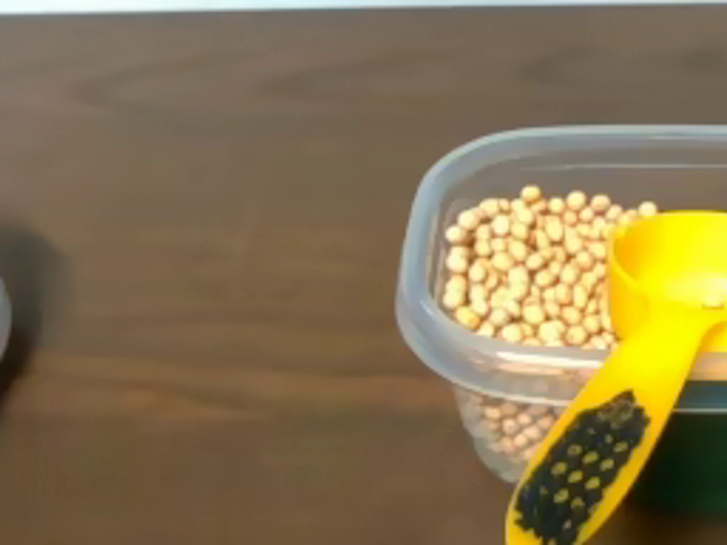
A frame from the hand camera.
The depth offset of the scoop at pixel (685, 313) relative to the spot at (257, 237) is -19 centimeters.
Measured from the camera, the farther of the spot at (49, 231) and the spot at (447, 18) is the spot at (447, 18).
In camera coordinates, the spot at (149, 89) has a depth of 53 centimeters.
